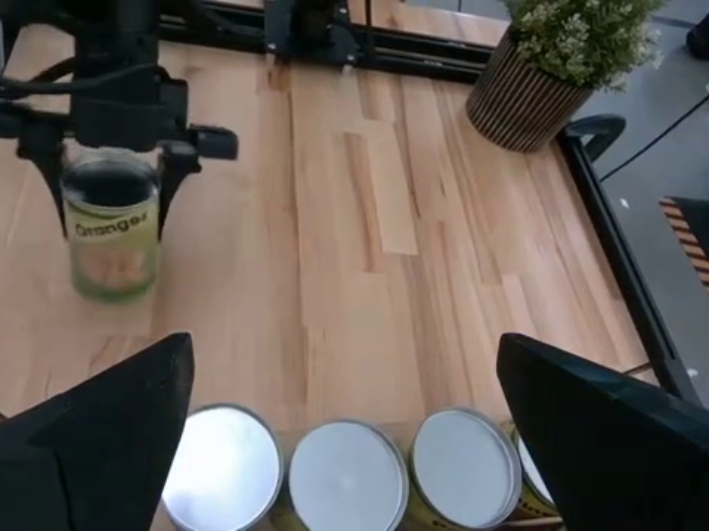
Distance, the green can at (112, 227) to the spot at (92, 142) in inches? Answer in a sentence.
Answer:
My estimate is 2.7 in.
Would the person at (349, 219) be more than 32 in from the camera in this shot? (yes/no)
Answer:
I don't see any person in this image.
